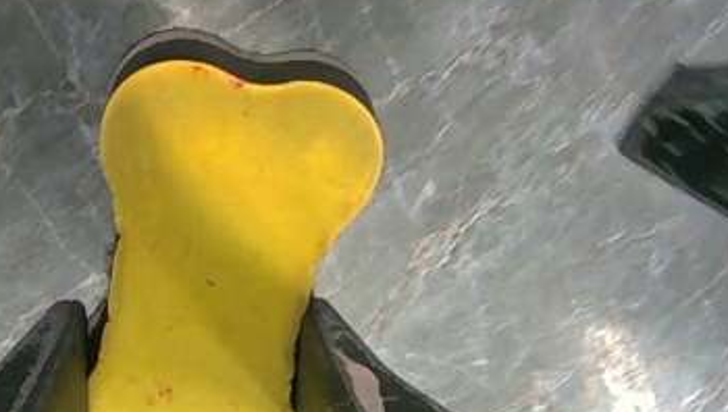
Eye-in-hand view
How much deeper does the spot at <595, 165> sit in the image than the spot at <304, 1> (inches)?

1.9 in.

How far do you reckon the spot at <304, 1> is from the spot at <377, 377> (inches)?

4.0 in.

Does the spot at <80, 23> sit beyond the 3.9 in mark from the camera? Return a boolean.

True

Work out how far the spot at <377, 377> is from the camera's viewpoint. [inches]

4.3 in.

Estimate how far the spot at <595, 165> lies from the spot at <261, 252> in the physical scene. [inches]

5.2 in.

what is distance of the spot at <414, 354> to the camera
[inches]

9.0 in.

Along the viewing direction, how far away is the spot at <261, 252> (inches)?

4.9 in.

